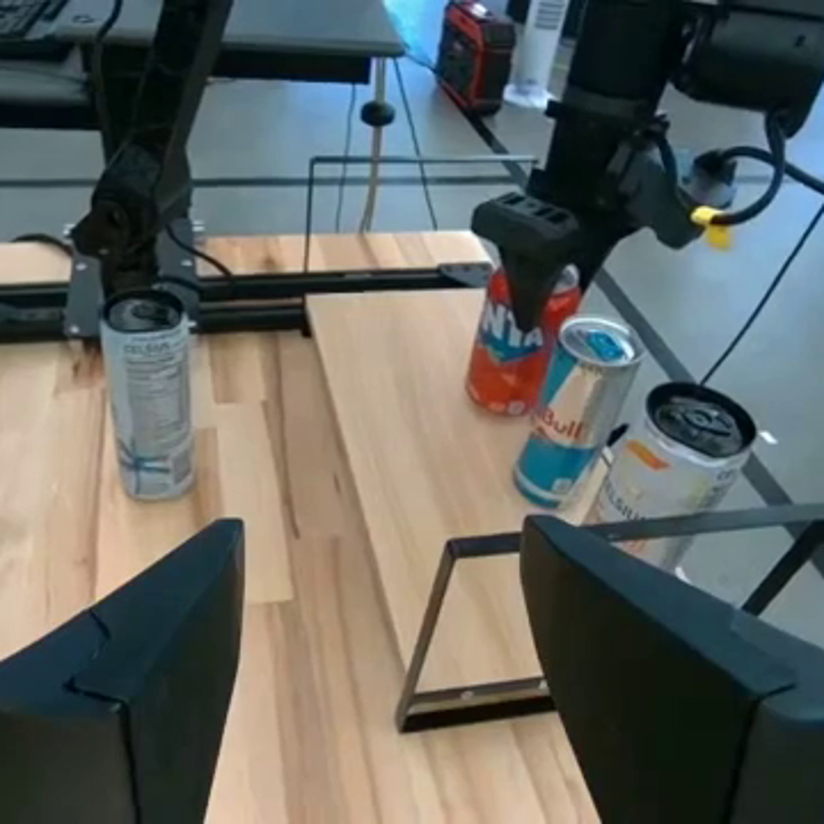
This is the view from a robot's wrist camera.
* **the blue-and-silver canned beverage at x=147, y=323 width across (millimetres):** 52
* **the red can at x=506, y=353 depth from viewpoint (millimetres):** 540
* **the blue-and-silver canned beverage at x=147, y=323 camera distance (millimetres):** 485
